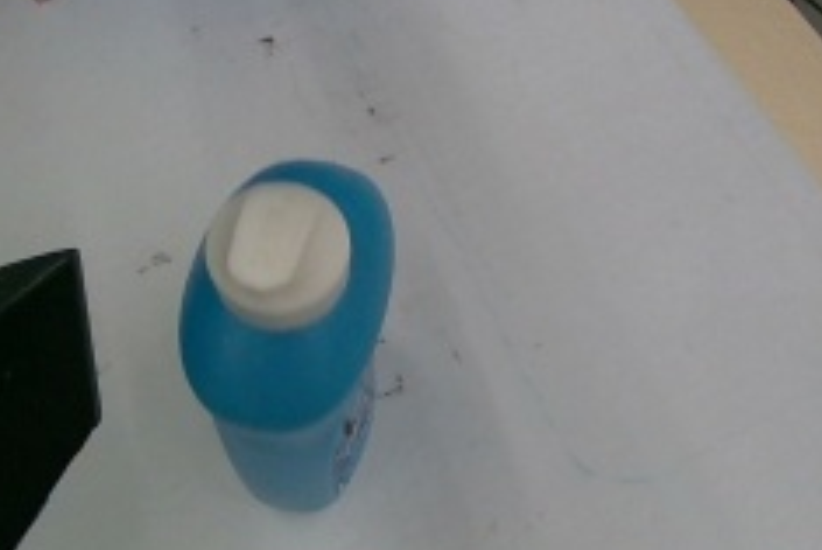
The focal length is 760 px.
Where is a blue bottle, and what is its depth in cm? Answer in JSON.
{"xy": [295, 260], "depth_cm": 16.8}
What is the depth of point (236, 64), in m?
0.428
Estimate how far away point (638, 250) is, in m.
0.390
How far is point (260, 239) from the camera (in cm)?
16.8
